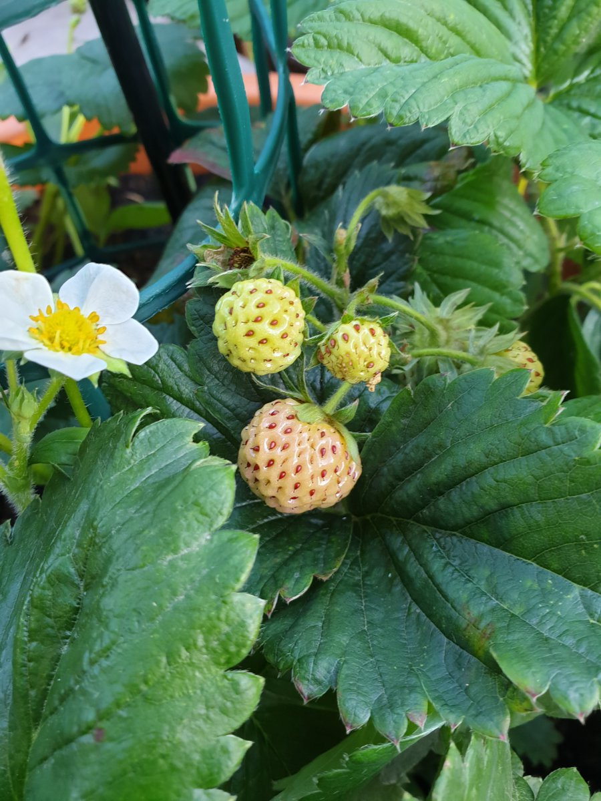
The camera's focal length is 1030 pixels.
Query: How much is the distance from the unripe green strawberry at pixel (296, 460) to the yellow flower center at pixel (67, 330)? Answer in a sentence.
Result: In the real scene, the unripe green strawberry at pixel (296, 460) and the yellow flower center at pixel (67, 330) are separated by 49 mm, point to point.
Query: How far is the white flower petal at pixel (67, 363) away from point (232, 607)? Answer in a sentence.
Result: The real-world distance between the white flower petal at pixel (67, 363) and point (232, 607) is approximately 51 mm.
Query: Is distance camera to the white flower petal at pixel (67, 363) smaller than 400 mm?
Result: Yes
Query: Please give distance of point (529, 499) from point (398, 613). Answer in a sentence.
Result: Going straight from point (529, 499) to point (398, 613) covers 35 mm.
Query: Compute the depth of the yellow flower center at pixel (67, 330) in camera coordinates. Answer in a sentence.
Result: Along the camera's viewing axis, the yellow flower center at pixel (67, 330) is 187 mm out.
Query: Point (529, 499) farther than point (232, 607) by? Answer in a sentence.
Result: The distance from the camera to point (529, 499) minus the distance to point (232, 607) comes out to 27 mm.
Query: Checking: how far is the unripe green strawberry at pixel (296, 460) from my camera right now? Answer in a sentence.
Result: The camera sees the unripe green strawberry at pixel (296, 460) at a depth of 198 mm.
Query: Depth reading at point (13, 687)? Answer in a sentence.
Result: The distance from the camera to point (13, 687) is 191 mm.
